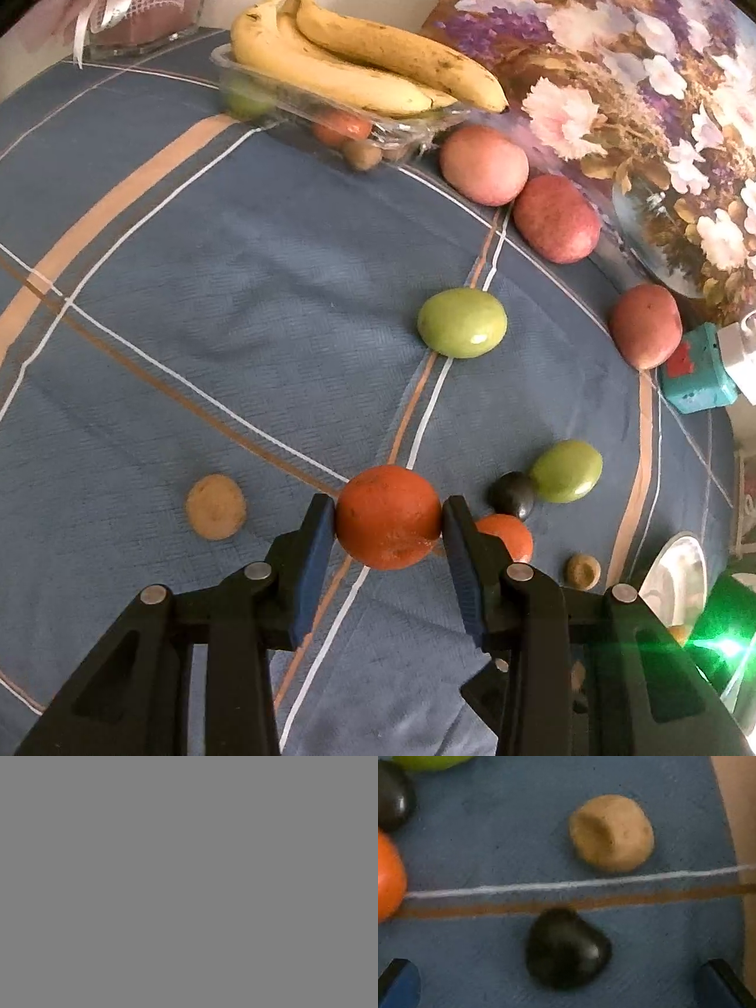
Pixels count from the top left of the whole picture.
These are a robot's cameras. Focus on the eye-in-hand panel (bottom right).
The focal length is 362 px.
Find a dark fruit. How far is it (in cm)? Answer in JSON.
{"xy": [381, 795], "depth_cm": 12.0}
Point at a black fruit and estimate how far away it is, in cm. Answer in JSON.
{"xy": [567, 949], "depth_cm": 10.4}
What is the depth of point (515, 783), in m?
0.133
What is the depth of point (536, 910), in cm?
12.2
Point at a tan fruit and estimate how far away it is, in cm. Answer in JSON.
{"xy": [611, 833], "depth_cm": 10.6}
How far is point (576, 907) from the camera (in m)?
0.121
